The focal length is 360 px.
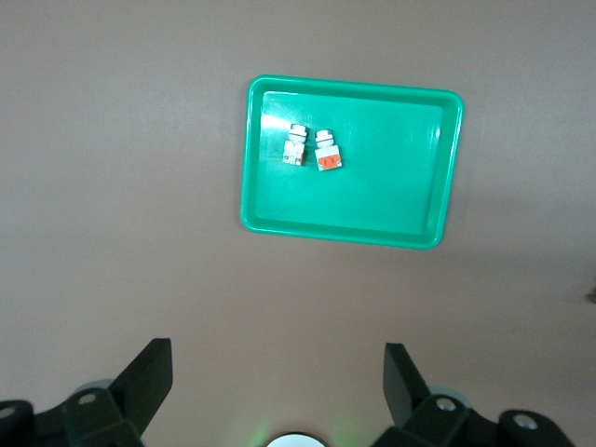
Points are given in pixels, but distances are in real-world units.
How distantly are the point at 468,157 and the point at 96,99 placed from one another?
625mm

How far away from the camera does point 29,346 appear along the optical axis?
70.2 centimetres

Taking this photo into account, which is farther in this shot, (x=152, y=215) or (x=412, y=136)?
(x=152, y=215)

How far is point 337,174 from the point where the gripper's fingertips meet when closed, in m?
0.471

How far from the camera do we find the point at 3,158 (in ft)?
2.054

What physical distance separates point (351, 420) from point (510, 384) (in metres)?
0.306

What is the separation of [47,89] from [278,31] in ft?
1.307

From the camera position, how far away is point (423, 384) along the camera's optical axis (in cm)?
11.9

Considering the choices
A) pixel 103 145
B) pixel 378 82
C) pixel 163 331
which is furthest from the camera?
pixel 163 331

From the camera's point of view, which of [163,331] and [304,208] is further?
[163,331]

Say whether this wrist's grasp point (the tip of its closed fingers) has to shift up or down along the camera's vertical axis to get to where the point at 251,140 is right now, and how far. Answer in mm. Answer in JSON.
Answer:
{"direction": "up", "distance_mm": 203}

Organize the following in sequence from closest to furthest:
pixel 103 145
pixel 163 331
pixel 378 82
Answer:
pixel 378 82
pixel 103 145
pixel 163 331

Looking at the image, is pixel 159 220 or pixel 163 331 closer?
pixel 159 220

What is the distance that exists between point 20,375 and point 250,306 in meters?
0.493

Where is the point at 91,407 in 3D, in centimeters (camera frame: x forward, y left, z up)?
(10.0, 5.9, -5.0)

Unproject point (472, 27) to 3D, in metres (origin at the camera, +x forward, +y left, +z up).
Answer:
(0.547, -0.263, 0.306)

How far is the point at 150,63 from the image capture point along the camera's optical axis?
1.911 feet

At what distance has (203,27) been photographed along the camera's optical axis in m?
0.567

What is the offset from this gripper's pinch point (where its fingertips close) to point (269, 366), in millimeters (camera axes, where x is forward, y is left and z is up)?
(520, 49, -202)

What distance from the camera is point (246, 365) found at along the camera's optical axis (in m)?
0.687

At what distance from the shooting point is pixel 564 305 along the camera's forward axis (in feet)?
2.070

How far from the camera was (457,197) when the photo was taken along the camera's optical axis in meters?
0.602

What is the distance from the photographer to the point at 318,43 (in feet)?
1.847

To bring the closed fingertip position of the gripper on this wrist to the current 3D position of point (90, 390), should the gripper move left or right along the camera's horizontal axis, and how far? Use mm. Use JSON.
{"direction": "left", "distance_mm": 52}

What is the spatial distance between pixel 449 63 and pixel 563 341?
52.7 cm

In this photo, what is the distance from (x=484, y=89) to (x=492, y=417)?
595 mm

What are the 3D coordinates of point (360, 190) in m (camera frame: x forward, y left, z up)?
(0.608, -0.101, 0.062)
